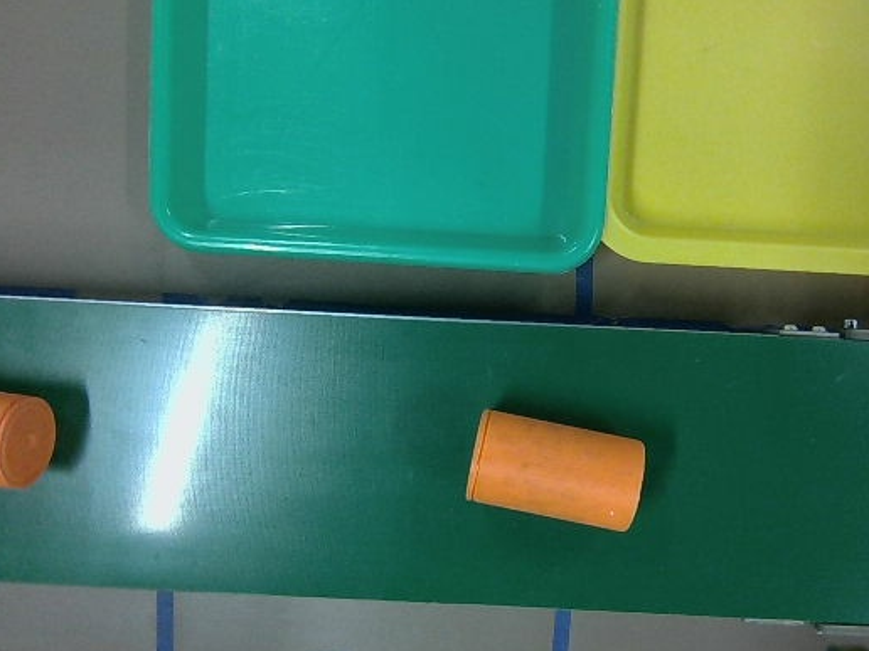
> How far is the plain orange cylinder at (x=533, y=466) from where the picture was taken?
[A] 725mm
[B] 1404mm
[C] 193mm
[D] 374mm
[D]
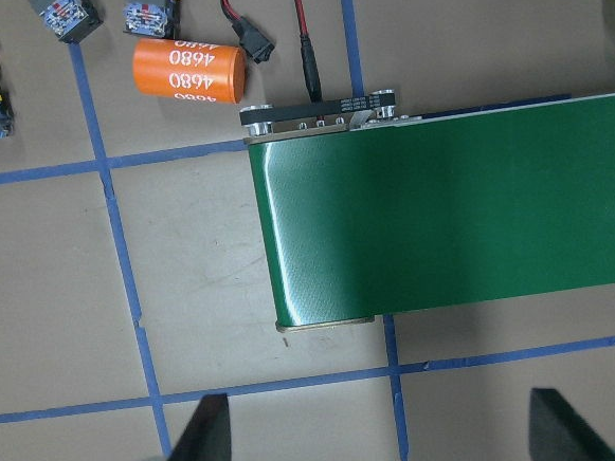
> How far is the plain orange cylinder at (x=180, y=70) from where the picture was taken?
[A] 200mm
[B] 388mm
[B]
